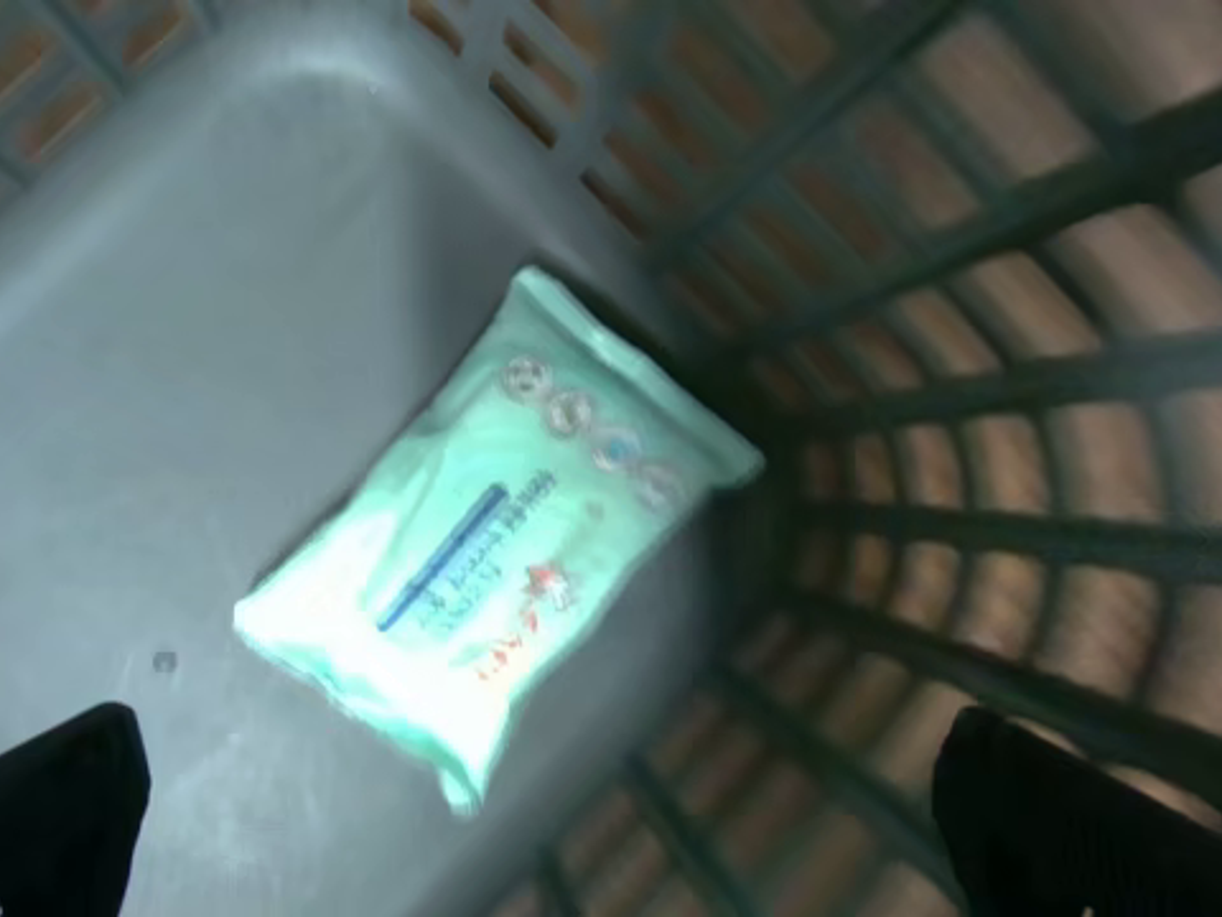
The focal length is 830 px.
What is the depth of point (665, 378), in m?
0.225
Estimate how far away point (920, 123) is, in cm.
13.3
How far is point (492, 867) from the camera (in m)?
0.235
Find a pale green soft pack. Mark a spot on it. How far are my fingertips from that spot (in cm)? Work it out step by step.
Where the fingertips would meet: at (528, 752), depth ≈ 9.5 cm
Pale green soft pack: at (561, 457), depth ≈ 21.7 cm
Ahead = object depth - fingertip depth = 21.7 - 9.5 = 12.2 cm
Right of the fingertips ≈ 0.7 cm
Down from the fingertips ≈ -3.4 cm
Straight-line distance = sqrt(ahead^2 + right^2 + down^2) = sqrt(12.2^2 + 0.7^2 + (-3.4)^2) = 12.7 cm
